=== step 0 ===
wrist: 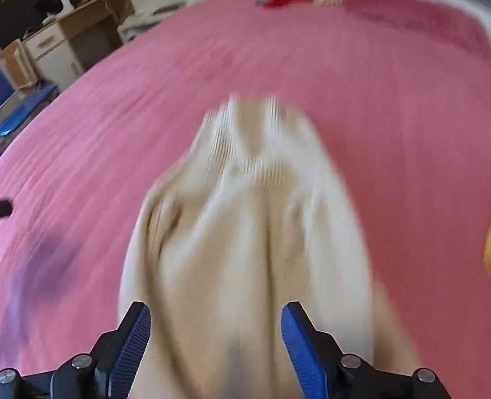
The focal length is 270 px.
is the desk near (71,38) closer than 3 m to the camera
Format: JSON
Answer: {"answer": true}
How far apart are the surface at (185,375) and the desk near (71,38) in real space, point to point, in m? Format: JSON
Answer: {"answer_m": 2.188}
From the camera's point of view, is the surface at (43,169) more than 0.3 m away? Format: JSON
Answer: {"answer": true}
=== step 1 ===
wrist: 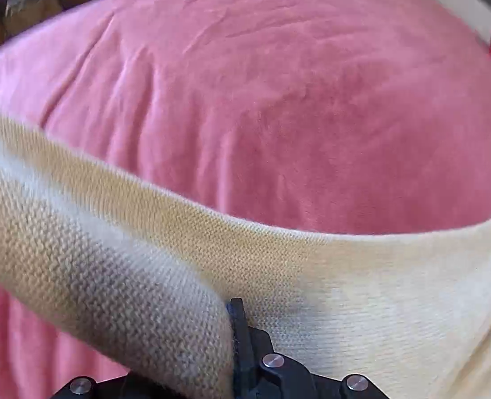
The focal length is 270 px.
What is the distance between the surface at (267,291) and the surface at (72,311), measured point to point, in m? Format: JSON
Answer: {"answer_m": 0.092}
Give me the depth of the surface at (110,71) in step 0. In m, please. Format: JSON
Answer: {"answer_m": 0.735}
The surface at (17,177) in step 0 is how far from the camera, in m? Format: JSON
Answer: {"answer_m": 0.472}
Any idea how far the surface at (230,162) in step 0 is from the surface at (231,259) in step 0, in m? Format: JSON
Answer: {"answer_m": 0.134}
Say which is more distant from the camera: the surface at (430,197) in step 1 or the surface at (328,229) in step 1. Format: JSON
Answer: {"answer": "surface at (430,197) in step 1"}
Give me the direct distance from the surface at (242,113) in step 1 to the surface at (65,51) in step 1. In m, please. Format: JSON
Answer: {"answer_m": 0.255}
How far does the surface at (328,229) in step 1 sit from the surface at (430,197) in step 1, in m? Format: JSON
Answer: {"answer_m": 0.102}
